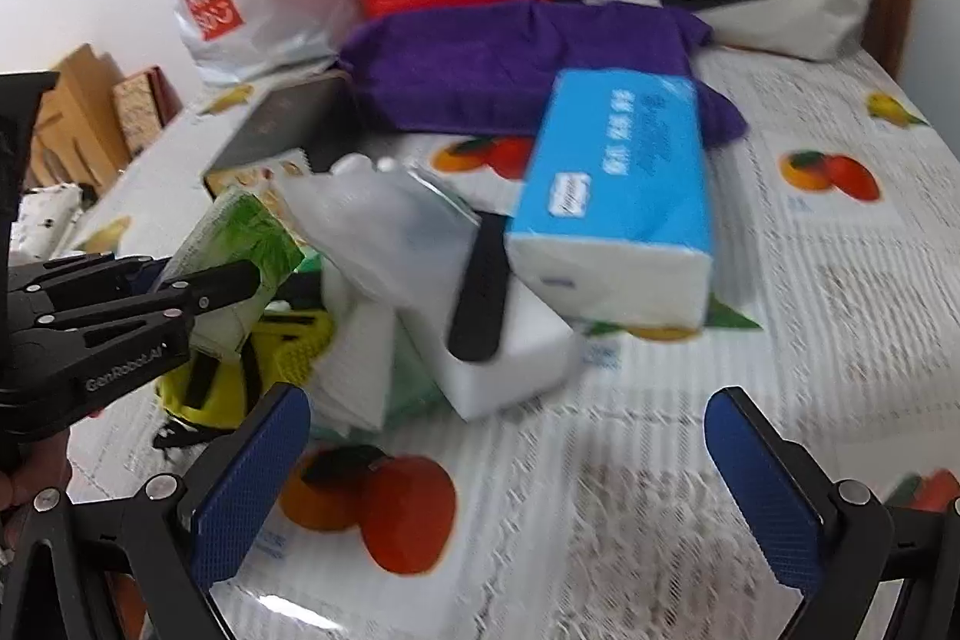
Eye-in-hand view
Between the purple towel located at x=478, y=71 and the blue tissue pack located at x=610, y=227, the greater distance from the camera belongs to the purple towel.
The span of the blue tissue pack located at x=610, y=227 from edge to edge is 83 millimeters.
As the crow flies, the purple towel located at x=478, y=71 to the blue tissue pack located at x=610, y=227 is 282 millimeters.
